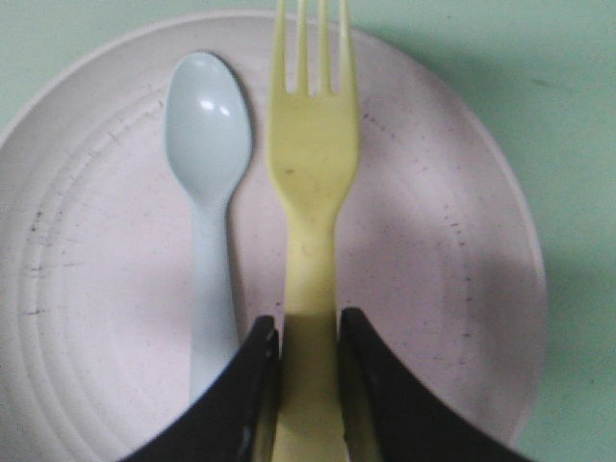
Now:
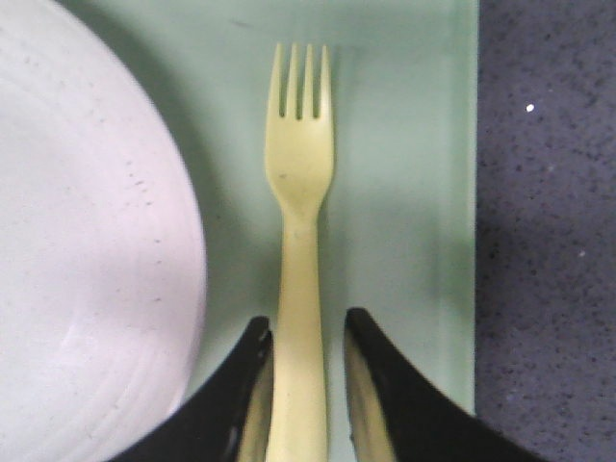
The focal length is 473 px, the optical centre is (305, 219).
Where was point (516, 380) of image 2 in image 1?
out of view
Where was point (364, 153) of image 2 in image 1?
out of view
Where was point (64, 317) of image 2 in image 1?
hidden
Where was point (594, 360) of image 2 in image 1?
out of view
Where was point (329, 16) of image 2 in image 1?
out of view
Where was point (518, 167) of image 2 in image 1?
out of view
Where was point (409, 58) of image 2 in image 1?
out of view
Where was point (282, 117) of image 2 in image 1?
moved
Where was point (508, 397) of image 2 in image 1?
out of view
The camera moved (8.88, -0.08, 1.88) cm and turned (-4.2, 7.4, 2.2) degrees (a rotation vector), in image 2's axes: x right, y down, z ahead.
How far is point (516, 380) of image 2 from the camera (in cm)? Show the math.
Same point in image 1: out of view, so can't triangulate
Estimated depth ≈ 18.8 cm
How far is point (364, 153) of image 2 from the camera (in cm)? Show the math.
Same point in image 1: out of view, so can't triangulate
Estimated depth ≈ 17.9 cm
